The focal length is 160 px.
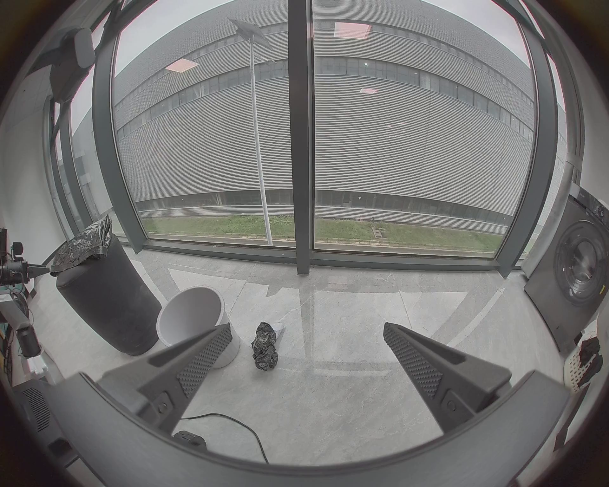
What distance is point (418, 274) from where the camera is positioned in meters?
0.818

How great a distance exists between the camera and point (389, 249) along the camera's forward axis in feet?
2.921

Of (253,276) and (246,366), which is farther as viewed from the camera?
(253,276)

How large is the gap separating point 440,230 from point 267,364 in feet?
3.451

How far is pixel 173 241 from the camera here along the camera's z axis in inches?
43.21

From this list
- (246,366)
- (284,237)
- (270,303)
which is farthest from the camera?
(284,237)

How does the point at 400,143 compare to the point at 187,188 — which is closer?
the point at 400,143

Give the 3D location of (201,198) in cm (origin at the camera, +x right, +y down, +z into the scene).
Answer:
(-60.3, -27.5, 85.7)

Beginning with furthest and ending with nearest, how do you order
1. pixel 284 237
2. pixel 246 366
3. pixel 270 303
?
1. pixel 284 237
2. pixel 270 303
3. pixel 246 366

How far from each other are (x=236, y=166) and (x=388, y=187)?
737 mm

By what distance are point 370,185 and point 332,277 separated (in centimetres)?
49.1

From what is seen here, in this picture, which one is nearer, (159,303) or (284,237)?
(159,303)

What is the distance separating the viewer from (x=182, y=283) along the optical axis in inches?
32.01

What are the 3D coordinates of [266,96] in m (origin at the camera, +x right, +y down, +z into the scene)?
(-0.156, -0.628, 0.537)

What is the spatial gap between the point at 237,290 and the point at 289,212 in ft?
1.586

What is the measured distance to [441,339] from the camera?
0.502 meters

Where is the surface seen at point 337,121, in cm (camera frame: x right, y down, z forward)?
(13.6, -49.4, 55.3)

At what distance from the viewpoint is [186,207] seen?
0.906 meters

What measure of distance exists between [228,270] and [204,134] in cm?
74.9

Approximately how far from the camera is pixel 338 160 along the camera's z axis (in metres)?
0.650

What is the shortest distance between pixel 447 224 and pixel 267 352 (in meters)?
1.062

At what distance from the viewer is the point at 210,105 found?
1.839ft

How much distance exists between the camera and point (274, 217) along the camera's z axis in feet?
2.877
